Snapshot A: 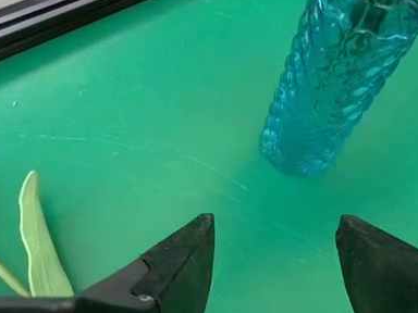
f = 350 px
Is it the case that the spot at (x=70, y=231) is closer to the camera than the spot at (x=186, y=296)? No.
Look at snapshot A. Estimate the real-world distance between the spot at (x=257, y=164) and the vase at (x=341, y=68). About 3.6 inches.
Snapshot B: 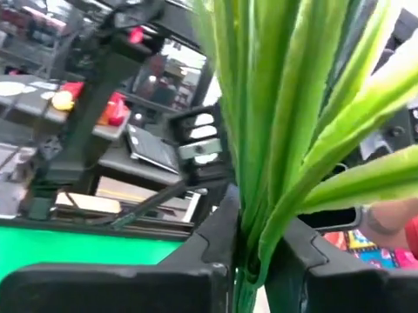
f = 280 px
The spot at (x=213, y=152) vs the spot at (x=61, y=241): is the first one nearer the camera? Yes.
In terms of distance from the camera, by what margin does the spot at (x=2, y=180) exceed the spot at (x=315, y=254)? About 20.4 inches.
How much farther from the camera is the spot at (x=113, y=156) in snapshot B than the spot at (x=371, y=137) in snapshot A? 25.4 inches.
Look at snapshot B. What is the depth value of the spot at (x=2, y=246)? About 17.5 inches.
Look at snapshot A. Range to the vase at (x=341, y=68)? About 6.3 inches.
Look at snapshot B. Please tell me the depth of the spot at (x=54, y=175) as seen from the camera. About 20.1 inches.
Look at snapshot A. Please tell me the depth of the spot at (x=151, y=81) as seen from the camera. About 10.5 inches.
